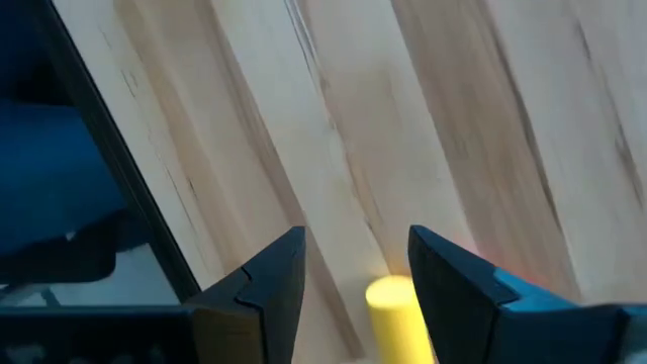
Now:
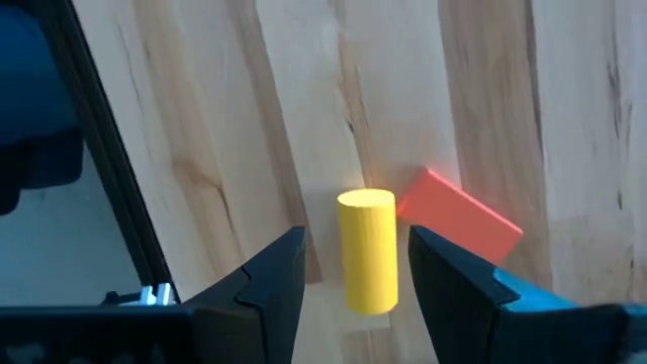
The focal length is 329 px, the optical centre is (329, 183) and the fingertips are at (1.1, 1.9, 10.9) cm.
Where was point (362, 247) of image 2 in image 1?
[392, 338]
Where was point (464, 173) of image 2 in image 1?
[483, 252]
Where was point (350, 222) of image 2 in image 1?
[377, 317]
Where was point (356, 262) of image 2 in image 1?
[389, 351]
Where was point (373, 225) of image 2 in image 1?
[402, 322]
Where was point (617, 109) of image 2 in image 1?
[635, 181]
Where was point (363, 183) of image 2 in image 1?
[387, 270]
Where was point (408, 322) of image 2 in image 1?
out of view
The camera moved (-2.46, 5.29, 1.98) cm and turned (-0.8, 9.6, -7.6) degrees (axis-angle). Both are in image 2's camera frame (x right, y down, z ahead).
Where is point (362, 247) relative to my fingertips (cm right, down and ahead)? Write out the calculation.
Same point in image 1: (392, 338)
Lens distortion: small
Without the rotation = (392, 338) rotated by (0.8, -9.6, 7.6) degrees = (316, 334)
Parallax in y = 334 - 247 = 87 px
Pixels from centre = 334 - 183 = 151 px
Depth = (focal length × move down - pixels from centre × move ahead) / parallax = (329 × 5.29 - 151 × 1.98) / 87 = (1740.41 - 298.98) / 87 = 1441.43 / 87 = 16.6 cm
Right of the camera = (x - centre x) × depth / focal length = (362 - 329) × 16.6 / 329 = 1.7 cm
Down from the camera = (y - centre y) × depth / focal length = (247 - 183) × 16.6 / 329 = 3.2 cm
Offset = (right, down, depth) - fingertips = (1.7, 3.2, 16.6) - (1.1, 1.9, 10.9) = (0.6, 1.3, 5.7) cm
Would the fingertips close on that exact spot? no
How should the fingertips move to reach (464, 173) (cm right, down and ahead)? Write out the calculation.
Same point in image 1: (483, 252)
Lens distortion: small
Without the rotation = (483, 252) rotated by (0.8, -9.6, 7.6) degrees = (411, 258)
Parallax in y = 258 - 173 = 85 px
Pixels from centre = 258 - 183 = 75 px
Depth = (focal length × move down - pixels from centre × move ahead) / parallax = (329 × 5.29 - 75 × 1.98) / 85 = (1740.41 - 148.5) / 85 = 1591.91 / 85 = 18.7 cm
Right of the camera = (x - centre x) × depth / focal length = (464 - 329) × 18.7 / 329 = 7.7 cm
Down from the camera = (y - centre y) × depth / focal length = (173 - 183) × 18.7 / 329 = -0.6 cm
Offset = (right, down, depth) - fingertips = (7.7, -0.6, 18.7) - (1.1, 1.9, 10.9) = (6.6, -2.5, 7.8) cm
Would the fingertips close on that exact spot? no
